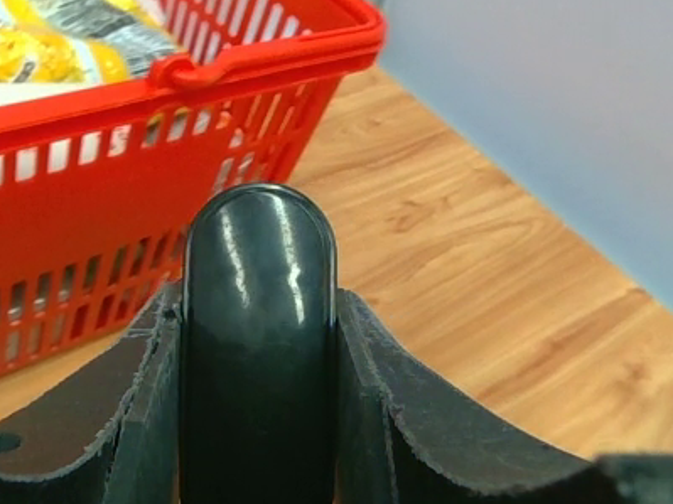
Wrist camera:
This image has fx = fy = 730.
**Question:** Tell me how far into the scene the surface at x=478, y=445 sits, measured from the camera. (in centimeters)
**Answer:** 7.8 centimeters

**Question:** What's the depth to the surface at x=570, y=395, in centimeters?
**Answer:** 59.4 centimeters

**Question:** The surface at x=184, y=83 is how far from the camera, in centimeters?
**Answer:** 31.9 centimeters

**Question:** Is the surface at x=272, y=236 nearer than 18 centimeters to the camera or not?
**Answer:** yes

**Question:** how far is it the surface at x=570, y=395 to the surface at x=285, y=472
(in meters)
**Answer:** 0.513 meters

